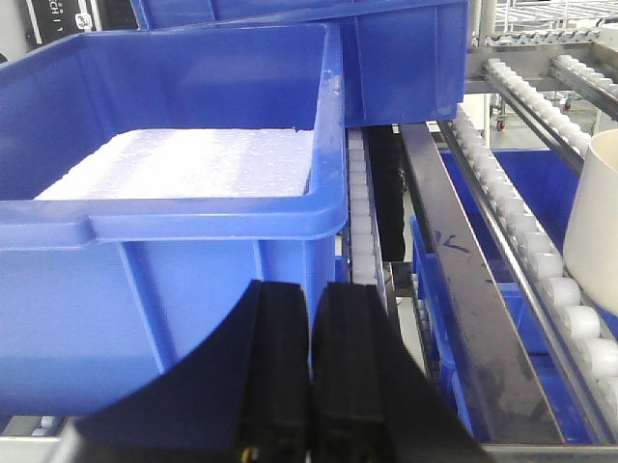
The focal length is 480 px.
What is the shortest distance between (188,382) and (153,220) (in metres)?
0.155

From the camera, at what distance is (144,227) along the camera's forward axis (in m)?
0.221

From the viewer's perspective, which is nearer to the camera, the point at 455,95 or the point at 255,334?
the point at 255,334

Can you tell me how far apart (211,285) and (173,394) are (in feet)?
0.640

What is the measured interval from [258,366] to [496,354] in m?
0.278

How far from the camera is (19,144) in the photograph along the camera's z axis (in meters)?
0.458

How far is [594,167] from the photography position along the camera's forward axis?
1.133 ft

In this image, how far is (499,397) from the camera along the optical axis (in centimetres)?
28.4

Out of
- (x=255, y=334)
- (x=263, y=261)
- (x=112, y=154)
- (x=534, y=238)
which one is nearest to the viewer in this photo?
(x=255, y=334)

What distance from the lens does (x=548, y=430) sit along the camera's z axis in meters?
0.264

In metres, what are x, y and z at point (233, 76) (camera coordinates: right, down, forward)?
(-0.084, -0.173, 0.616)

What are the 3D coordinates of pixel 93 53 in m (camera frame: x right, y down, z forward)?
(-0.262, -0.201, 0.614)

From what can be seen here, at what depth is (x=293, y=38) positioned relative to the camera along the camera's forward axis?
23.38 inches

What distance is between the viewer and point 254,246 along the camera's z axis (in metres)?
0.240

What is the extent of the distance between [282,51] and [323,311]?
54.5 cm

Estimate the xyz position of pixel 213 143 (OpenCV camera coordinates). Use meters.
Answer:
(-0.101, -0.081, 0.572)

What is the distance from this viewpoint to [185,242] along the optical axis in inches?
9.61

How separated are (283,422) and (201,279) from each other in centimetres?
19.5

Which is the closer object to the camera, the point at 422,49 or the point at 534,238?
the point at 534,238

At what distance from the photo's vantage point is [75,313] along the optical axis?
0.925 ft

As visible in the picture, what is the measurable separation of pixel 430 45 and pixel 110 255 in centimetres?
51.1

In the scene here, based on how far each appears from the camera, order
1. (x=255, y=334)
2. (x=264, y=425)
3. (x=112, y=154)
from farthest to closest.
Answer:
(x=112, y=154)
(x=255, y=334)
(x=264, y=425)

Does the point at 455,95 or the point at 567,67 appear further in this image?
the point at 567,67
